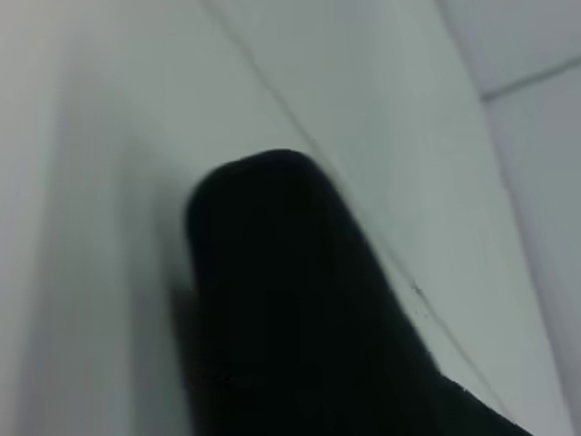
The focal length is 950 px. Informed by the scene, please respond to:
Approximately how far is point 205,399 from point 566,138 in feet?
2.802

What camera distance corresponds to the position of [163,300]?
0.236 m

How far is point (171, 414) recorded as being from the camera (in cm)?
21.9

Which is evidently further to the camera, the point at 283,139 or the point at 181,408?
the point at 283,139

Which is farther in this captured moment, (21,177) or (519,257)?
(519,257)

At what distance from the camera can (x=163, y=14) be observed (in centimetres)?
30.5

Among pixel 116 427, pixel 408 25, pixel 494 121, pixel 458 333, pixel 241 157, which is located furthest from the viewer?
pixel 494 121

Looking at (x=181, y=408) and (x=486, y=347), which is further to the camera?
(x=486, y=347)

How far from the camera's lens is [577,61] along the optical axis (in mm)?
1062

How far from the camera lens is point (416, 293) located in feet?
1.647

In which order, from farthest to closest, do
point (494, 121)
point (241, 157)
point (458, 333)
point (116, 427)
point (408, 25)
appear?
1. point (494, 121)
2. point (408, 25)
3. point (458, 333)
4. point (241, 157)
5. point (116, 427)

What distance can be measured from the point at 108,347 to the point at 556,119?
90.5 centimetres

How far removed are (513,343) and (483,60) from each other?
43.6cm

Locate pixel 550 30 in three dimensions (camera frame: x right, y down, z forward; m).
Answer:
(0.277, -0.199, 1.046)

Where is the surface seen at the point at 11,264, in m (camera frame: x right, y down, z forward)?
(-0.054, 0.009, 0.184)

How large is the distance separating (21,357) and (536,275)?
84.0 centimetres

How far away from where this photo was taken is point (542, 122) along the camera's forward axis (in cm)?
104.5

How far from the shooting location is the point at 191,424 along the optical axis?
226 mm

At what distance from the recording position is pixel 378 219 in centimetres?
47.7

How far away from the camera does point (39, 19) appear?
0.755 feet

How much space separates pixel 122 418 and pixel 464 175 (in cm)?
62.6

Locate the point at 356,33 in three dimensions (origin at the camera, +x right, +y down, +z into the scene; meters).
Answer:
(0.040, -0.112, 0.587)

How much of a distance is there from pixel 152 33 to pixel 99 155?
7.2 centimetres
